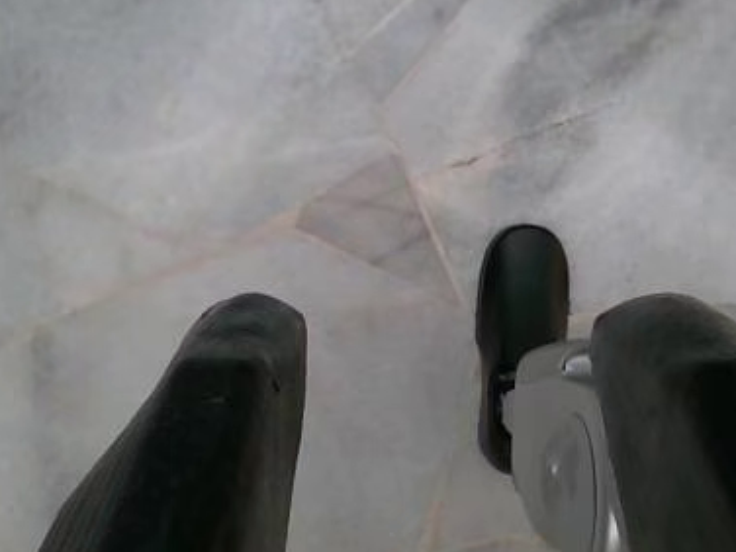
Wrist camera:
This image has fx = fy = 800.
Prompt: Farther one, point (711, 177) or point (639, 535)?
1) point (639, 535) 2) point (711, 177)
Response: 2

Prompt: Find the distance between point (59, 466) and the camera.
1) 66 cm 2) 37 cm
Response: 1

Prompt: please estimate depth for point (541, 102)
1) 61 cm 2) 22 cm 3) 37 cm
Response: 1

Prompt: Camera-to-point (26, 169) range?
1) 605 cm 2) 65 cm 3) 136 cm 4) 287 cm
Response: 2

Prompt: Measured from the camera, is point (10, 85) farther than point (231, 468)?
1) No 2) Yes
Response: 2

Prompt: Between point (26, 169) and point (639, 535), what's the distance?
1) 34 cm 2) 124 cm 3) 65 cm 4) 18 cm
Response: 3

